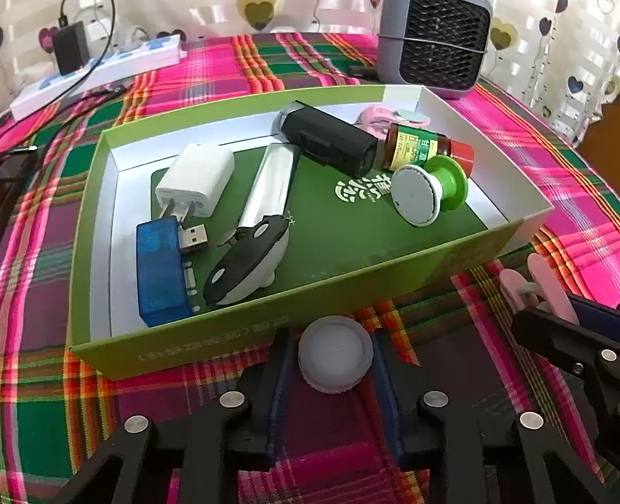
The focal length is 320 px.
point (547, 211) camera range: 14 cm
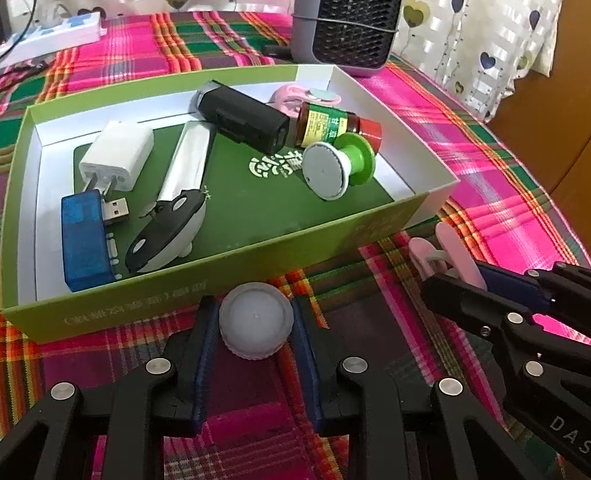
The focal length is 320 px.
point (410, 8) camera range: 52 cm
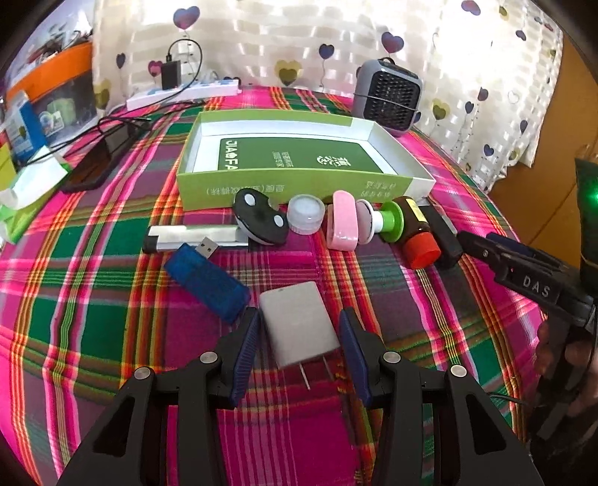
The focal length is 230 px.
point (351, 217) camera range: 16 cm
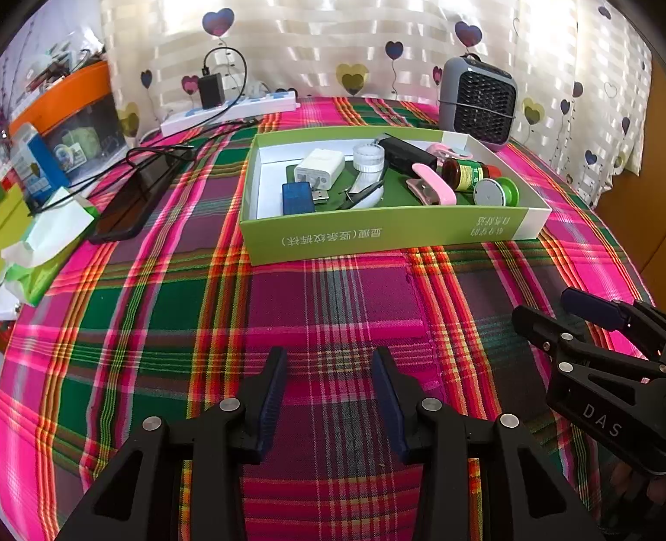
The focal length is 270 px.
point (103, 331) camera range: 13 cm
